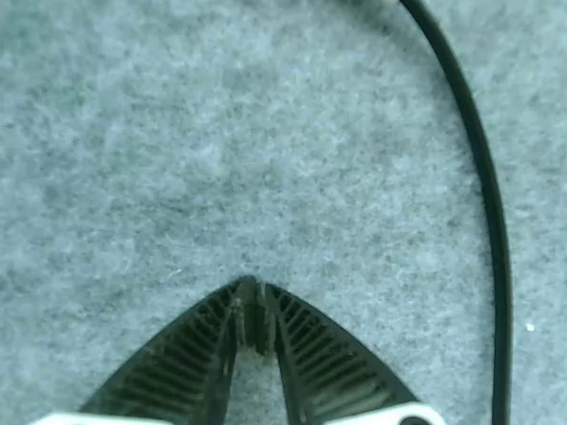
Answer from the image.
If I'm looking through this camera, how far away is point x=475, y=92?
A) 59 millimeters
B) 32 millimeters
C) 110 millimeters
C)
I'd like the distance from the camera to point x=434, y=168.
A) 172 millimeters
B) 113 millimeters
B)
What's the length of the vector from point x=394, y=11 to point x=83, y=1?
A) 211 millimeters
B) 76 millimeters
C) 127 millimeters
B)
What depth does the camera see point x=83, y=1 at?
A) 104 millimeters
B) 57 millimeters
A)
